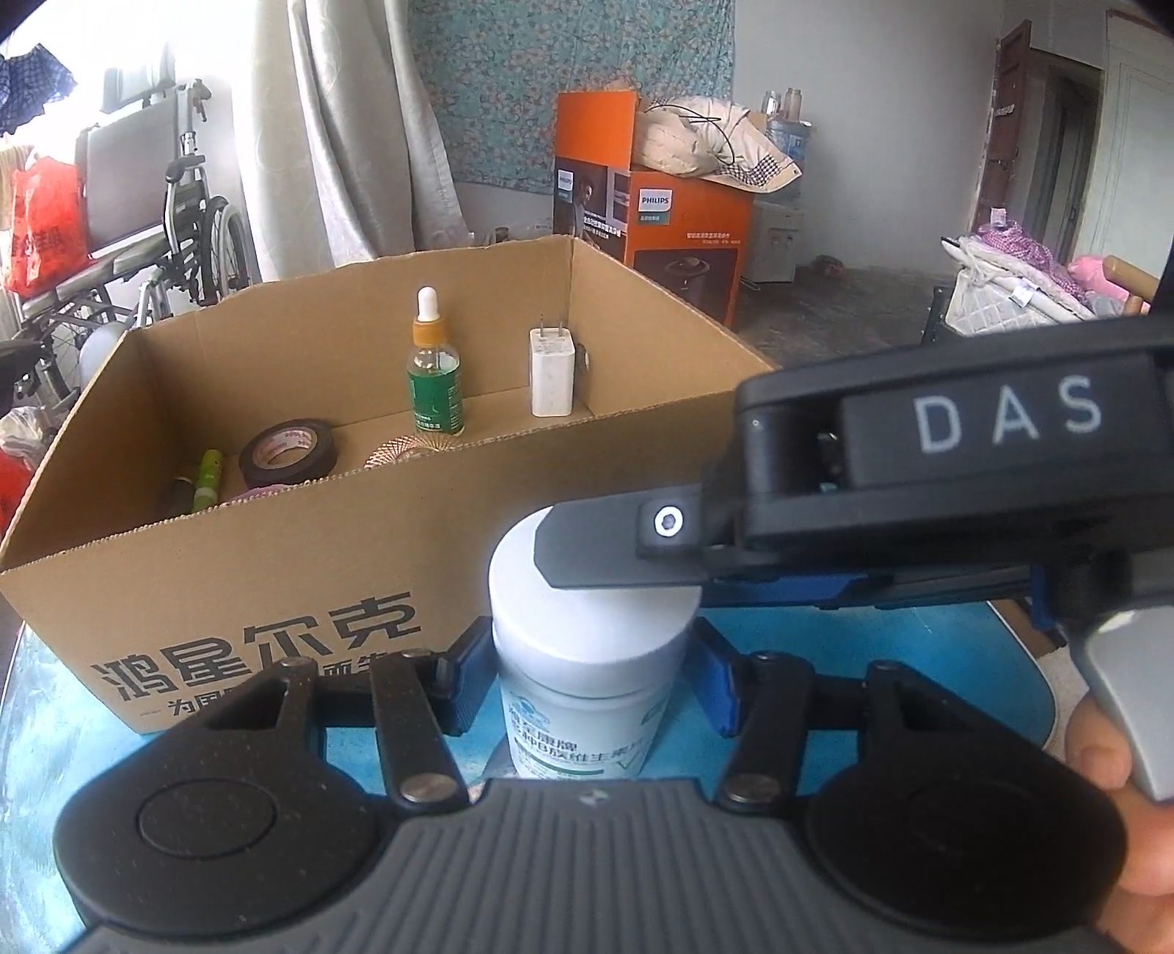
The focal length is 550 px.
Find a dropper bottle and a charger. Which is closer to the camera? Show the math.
Dropper bottle: pixel (435, 374), depth ≈ 32.8 cm
Charger: pixel (552, 370), depth ≈ 36.8 cm
Depths: 32.8 < 36.8
Closer to the camera: dropper bottle
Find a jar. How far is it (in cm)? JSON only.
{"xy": [588, 704], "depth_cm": 11.3}
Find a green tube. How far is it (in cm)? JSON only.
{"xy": [206, 481], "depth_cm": 29.1}
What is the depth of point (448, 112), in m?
1.525
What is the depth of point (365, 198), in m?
1.083
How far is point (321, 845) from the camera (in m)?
0.046
